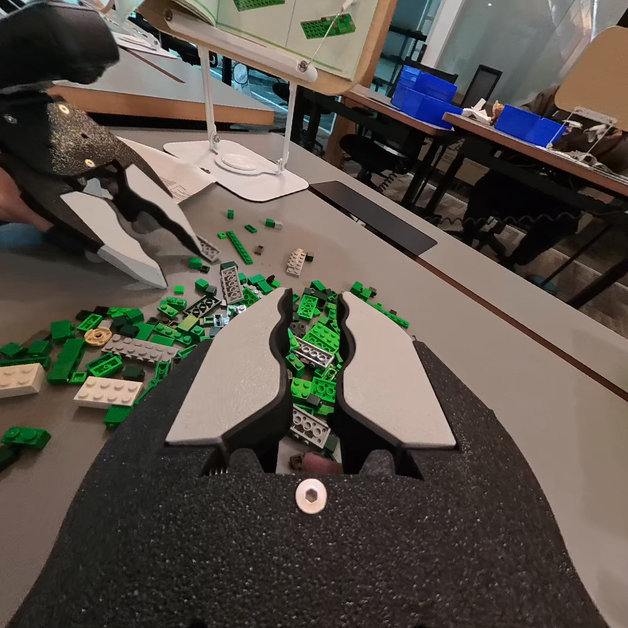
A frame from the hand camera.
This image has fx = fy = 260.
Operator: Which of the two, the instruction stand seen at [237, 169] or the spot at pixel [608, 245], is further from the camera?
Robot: spot at pixel [608, 245]
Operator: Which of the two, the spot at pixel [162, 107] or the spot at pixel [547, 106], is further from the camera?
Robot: spot at pixel [547, 106]
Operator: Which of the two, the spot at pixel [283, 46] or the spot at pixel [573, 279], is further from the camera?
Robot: spot at pixel [573, 279]
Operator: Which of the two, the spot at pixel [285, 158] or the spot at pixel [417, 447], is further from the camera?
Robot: spot at pixel [285, 158]
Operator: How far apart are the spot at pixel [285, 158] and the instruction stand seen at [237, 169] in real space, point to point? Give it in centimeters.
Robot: 9.0
